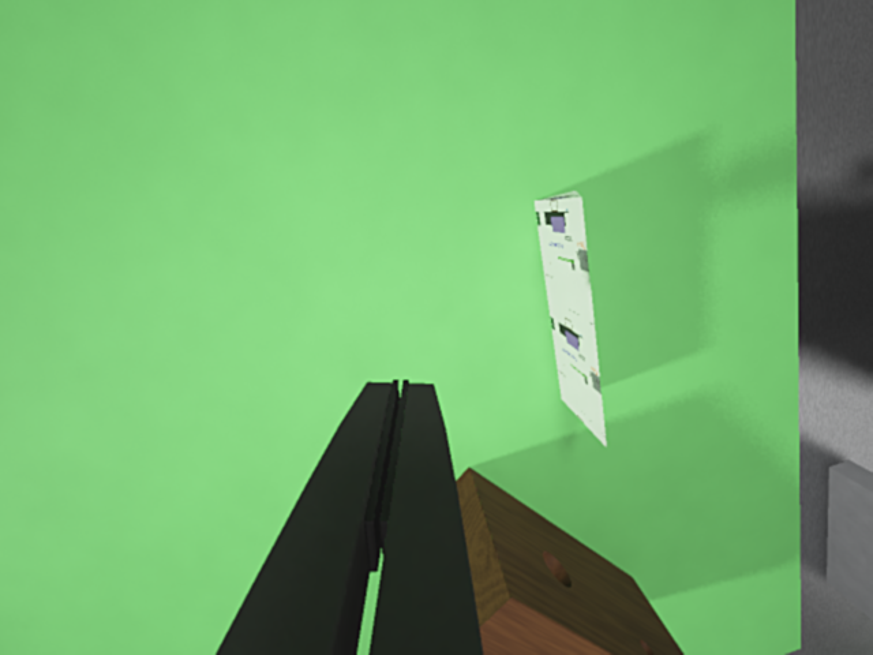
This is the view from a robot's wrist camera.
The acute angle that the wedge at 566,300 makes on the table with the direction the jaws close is 76 deg.
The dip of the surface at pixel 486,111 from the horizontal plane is 0 deg.
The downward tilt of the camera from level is 72 deg.
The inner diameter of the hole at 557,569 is 0.019 m.
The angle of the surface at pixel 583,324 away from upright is 0 deg.
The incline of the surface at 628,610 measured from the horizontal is 90 deg.
